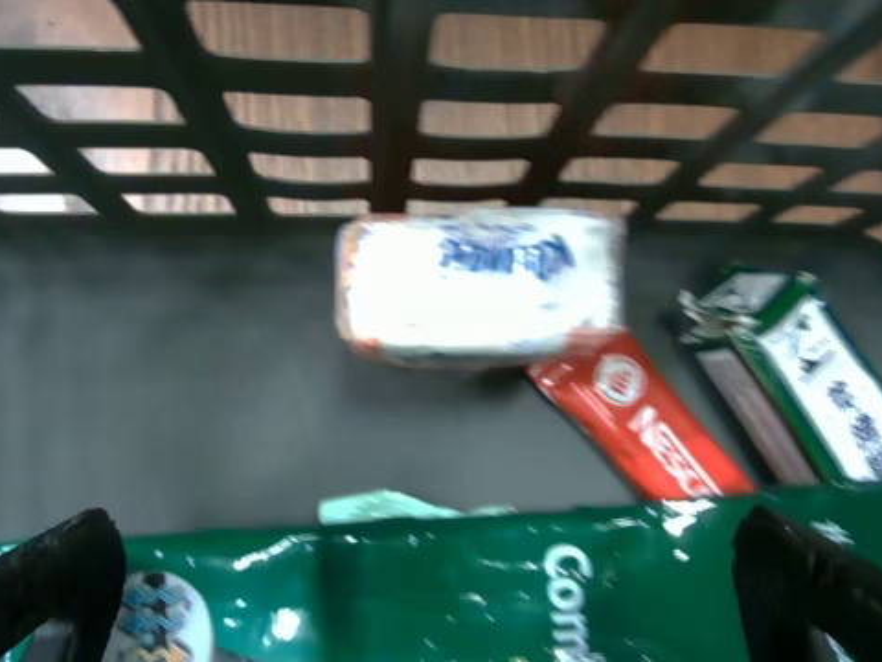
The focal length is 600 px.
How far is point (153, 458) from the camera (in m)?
0.174
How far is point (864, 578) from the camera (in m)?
0.068
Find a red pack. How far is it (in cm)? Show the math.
Location: (603, 385)
Edges: (608, 455), (677, 400)
Apparent span = sqrt((677 - 608)^2 + (455 - 400)^2) = 88 px
Physical span ≈ 2.7 cm
Distance = focal length * physical span / apparent span = 600 * 2.7 / 88 = 18.4 cm
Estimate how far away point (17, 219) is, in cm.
16.2
